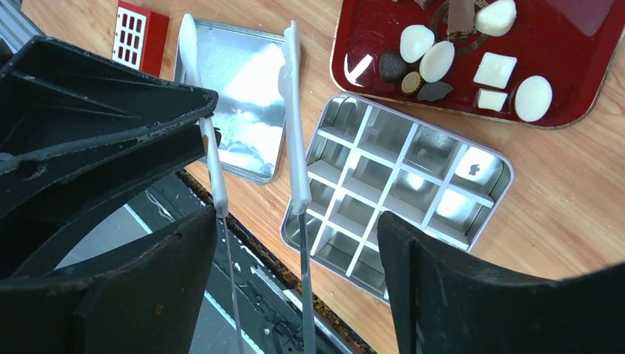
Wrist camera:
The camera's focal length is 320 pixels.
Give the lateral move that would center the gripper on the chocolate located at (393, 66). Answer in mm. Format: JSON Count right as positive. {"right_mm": 91}
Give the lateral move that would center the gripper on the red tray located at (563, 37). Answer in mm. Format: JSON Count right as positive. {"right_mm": 229}
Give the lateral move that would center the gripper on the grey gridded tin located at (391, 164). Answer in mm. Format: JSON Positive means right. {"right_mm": 85}
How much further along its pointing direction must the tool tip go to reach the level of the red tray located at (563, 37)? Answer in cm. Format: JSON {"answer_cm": 18.9}
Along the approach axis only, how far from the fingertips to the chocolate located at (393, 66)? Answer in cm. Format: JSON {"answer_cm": 20.8}
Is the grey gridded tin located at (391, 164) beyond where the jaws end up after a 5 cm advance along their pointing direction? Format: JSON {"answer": true}
